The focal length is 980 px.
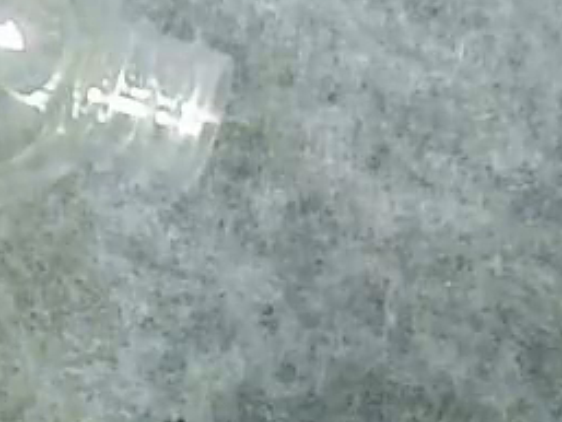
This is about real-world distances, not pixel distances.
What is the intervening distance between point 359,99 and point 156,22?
0.03 m

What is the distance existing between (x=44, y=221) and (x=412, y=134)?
57 millimetres

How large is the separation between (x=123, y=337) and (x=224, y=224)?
0.02 m

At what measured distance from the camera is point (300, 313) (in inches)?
5.79

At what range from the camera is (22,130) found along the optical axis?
0.15 meters

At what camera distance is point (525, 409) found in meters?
0.14

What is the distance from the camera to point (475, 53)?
0.513 ft

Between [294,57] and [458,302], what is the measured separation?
4.5 centimetres

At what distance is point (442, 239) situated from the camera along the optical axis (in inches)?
5.92

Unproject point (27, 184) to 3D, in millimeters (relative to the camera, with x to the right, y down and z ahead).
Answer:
(-38, -4, 149)

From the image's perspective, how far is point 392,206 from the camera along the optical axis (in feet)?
0.49

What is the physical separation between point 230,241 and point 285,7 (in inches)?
1.49

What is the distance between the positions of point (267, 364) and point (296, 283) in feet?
0.04

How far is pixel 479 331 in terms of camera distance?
14.8 centimetres

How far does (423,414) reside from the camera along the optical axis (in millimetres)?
145

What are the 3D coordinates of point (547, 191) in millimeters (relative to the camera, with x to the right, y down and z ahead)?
(41, -3, 152)

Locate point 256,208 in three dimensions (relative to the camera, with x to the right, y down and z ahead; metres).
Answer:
(-0.004, 0.000, 0.150)

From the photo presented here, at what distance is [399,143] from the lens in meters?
0.15
